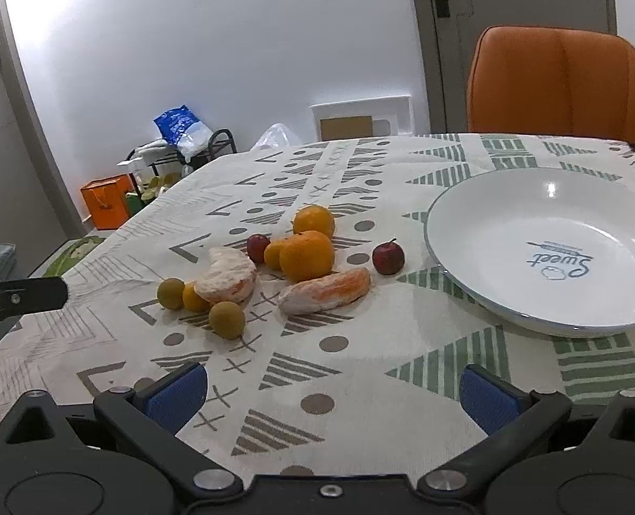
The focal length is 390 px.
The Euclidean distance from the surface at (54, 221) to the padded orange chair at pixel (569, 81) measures 3069 millimeters.
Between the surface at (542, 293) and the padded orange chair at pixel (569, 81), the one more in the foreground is the surface at (542, 293).
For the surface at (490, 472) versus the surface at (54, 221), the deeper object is the surface at (54, 221).
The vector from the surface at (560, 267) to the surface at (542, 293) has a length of 35 millimeters.
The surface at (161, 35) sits 1754 millimeters from the camera.
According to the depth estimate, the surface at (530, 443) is 62 millimeters from the camera.
